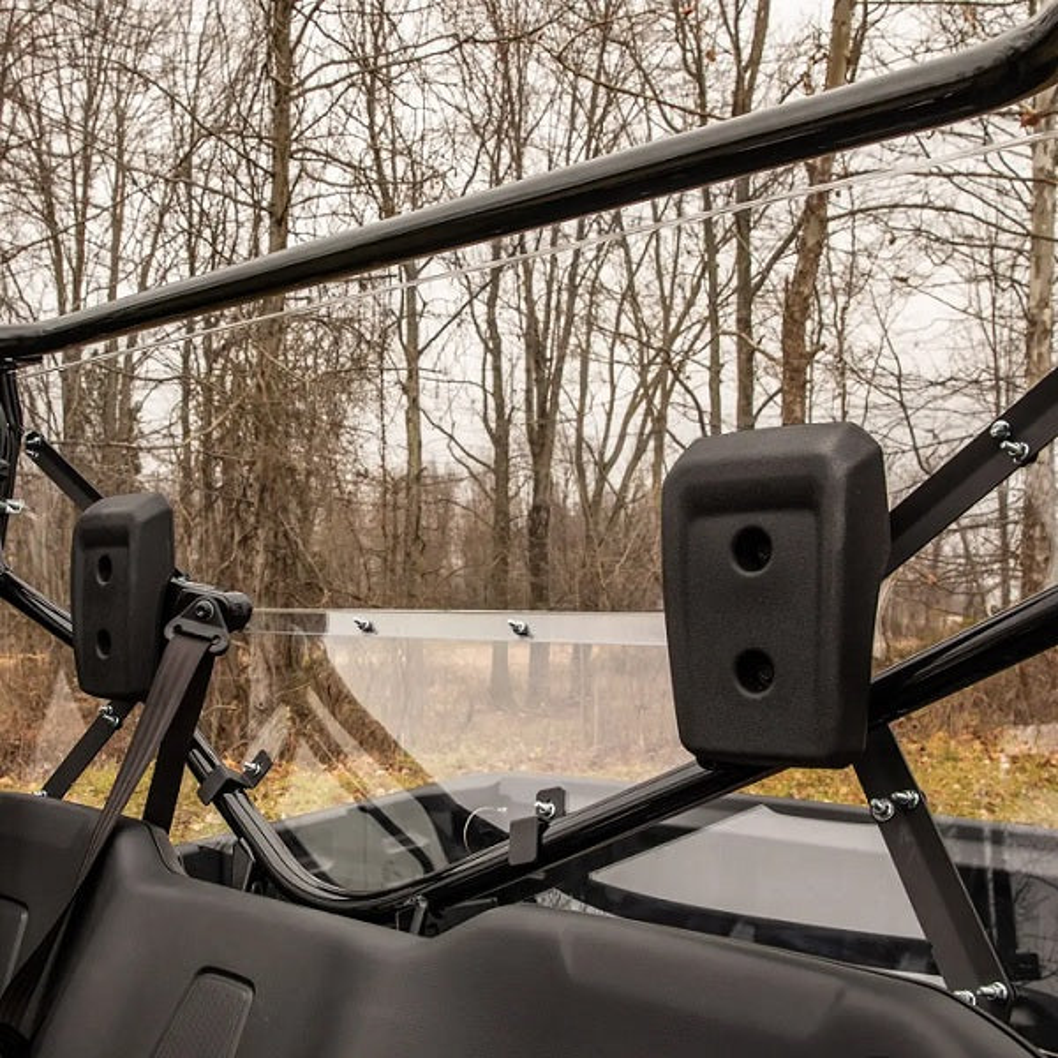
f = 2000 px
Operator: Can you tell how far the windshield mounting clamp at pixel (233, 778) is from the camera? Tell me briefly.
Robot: That's 6.8 ft.
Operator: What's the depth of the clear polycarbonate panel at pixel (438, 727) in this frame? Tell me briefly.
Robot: I'd say 7.0 ft.
